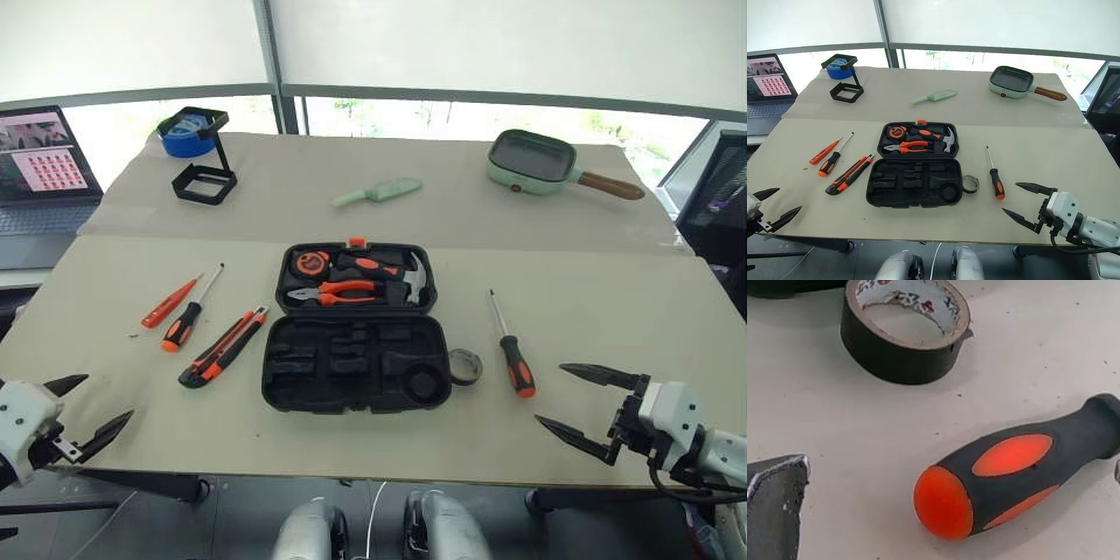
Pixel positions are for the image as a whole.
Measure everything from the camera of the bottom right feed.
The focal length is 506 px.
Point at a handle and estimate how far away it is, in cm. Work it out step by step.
Pixel: (1021, 470)
Edge pixels: (1008, 428), (1043, 499)
Size in the image = √((1043 - 1008)² + (499 - 428)²) = 79 px
Physical size ≈ 2.5 cm
Distance from the camera = focal length × physical size / size in the image = 506 × 2.5 / 79 = 16.0 cm
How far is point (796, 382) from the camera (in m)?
0.178
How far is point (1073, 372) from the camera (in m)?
0.224
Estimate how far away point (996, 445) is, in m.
0.156
